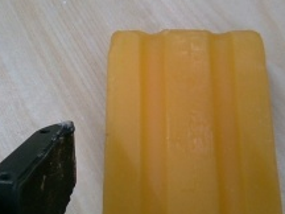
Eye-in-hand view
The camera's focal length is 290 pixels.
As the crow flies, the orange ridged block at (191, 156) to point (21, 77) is 10.4 cm.
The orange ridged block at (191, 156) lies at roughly 11.6 cm from the camera.
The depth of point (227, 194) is 11.2 cm.
